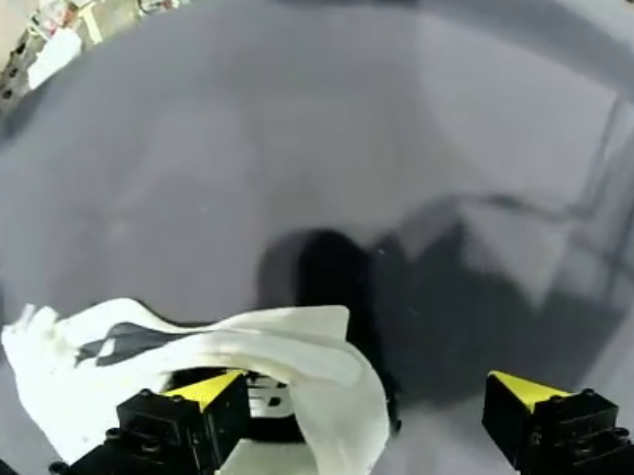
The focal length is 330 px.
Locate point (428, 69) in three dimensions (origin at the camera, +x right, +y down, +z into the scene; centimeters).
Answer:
(8.0, -12.9, 22.0)

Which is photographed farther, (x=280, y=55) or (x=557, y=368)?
(x=280, y=55)

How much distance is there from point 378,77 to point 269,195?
0.117m

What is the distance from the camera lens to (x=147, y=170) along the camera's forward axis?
231 millimetres

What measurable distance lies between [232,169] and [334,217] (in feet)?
0.261

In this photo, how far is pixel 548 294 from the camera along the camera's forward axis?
0.190 m

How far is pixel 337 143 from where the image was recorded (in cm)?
21.8

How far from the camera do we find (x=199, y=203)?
0.731 feet

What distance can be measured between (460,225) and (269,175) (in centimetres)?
13.1

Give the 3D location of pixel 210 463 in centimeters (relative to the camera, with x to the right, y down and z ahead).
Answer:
(-3.3, 6.2, 7.5)

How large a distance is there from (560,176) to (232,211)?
0.795ft

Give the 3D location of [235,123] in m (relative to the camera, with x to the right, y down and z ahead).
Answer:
(-0.061, -0.082, 0.228)

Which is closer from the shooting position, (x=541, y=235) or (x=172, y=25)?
(x=541, y=235)

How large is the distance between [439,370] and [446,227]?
94 mm

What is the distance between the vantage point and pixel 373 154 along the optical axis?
21.5 centimetres

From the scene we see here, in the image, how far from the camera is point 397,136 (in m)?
0.215

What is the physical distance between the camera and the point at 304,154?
0.219 m

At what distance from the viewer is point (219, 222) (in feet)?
0.720

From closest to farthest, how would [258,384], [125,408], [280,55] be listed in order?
[125,408] < [258,384] < [280,55]

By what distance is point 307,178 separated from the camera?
21.7 cm

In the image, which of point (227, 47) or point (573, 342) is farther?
point (227, 47)

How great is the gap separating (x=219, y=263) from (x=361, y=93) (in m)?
0.153

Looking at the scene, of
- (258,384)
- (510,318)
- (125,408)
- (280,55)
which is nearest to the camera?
(125,408)
